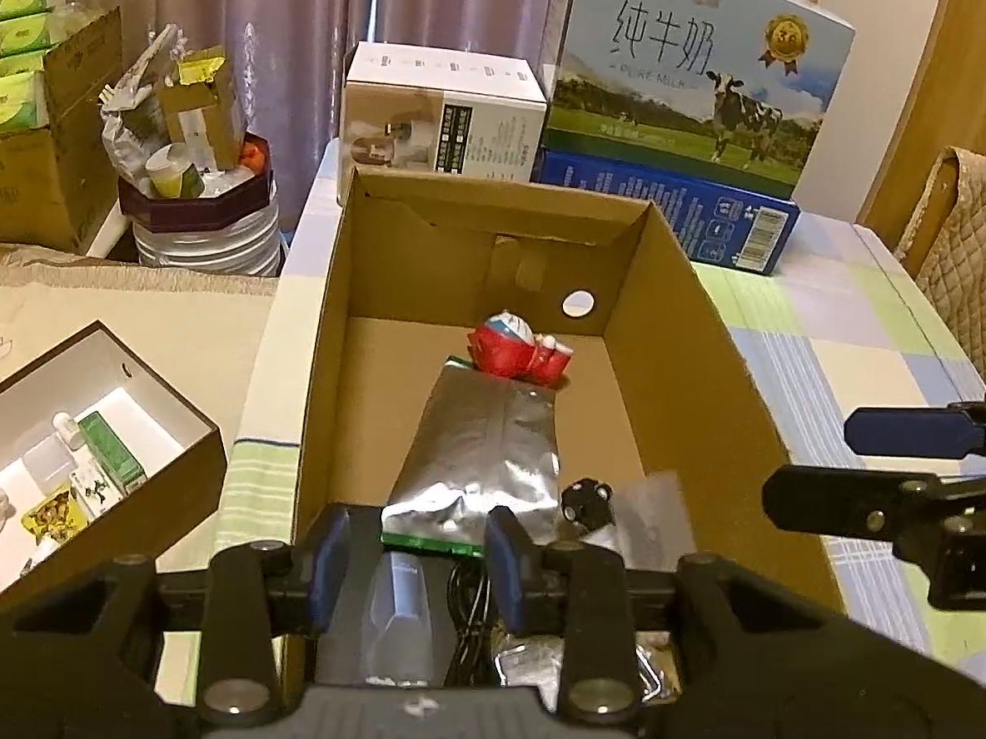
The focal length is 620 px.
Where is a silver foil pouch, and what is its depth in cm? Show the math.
Position in the image: (485, 443)
Endpoints: (409, 451), (558, 468)
Apparent span = sqrt((558 - 409)**2 + (468 - 451)**2) = 150 px
Actual span ~ 7.8 cm
Depth = focal length * actual span / apparent span = 620 * 7.8 / 150 = 32.2 cm
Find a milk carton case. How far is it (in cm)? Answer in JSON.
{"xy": [679, 63], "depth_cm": 46.5}
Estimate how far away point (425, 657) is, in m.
0.251
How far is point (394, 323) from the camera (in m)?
0.480
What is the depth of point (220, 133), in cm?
102.0
